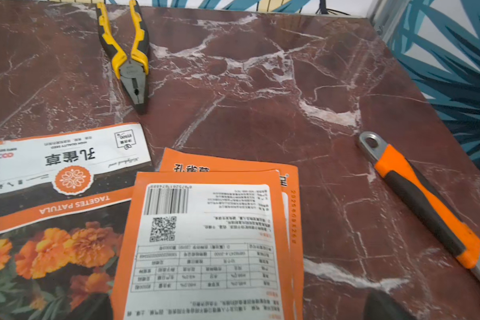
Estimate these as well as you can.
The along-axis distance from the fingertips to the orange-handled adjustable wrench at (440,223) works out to 99 mm.
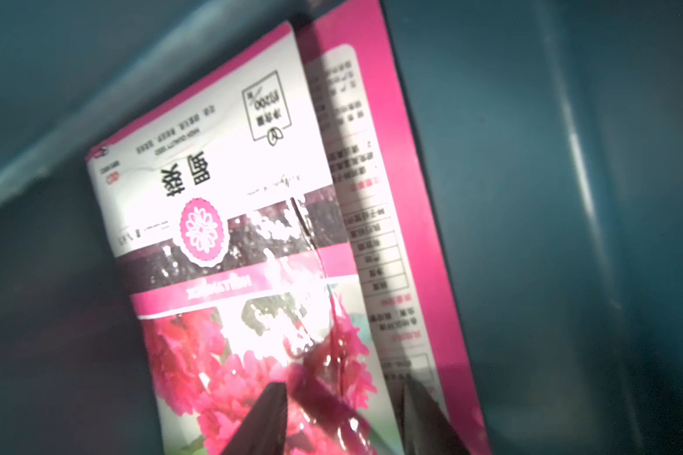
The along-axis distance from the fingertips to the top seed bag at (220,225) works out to 29 mm.
